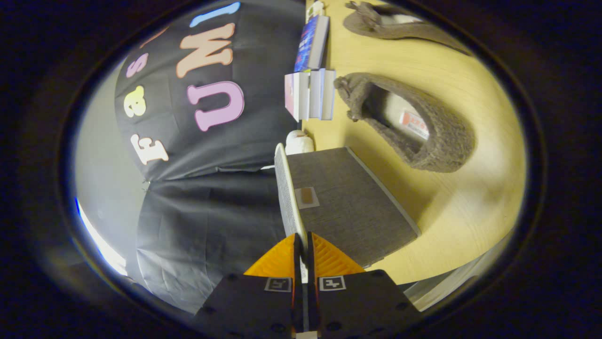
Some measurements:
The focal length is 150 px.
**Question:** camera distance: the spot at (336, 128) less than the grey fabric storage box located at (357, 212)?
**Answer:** No

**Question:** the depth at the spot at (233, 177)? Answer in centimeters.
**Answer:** From where the picture was taken, the spot at (233, 177) is about 91.7 cm away.

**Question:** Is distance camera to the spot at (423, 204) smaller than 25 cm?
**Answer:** Yes

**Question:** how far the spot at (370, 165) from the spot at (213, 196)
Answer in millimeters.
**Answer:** Measured point to point, the spot at (370, 165) and the spot at (213, 196) are 858 mm apart.

